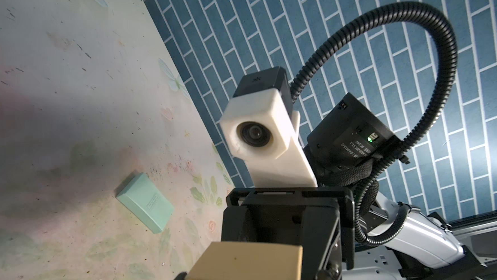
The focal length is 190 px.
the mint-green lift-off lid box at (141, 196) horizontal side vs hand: Left.
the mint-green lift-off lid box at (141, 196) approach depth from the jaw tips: 171 mm.
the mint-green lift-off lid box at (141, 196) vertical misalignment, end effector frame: Down 78 mm.
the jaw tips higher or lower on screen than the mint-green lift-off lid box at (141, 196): Lower.
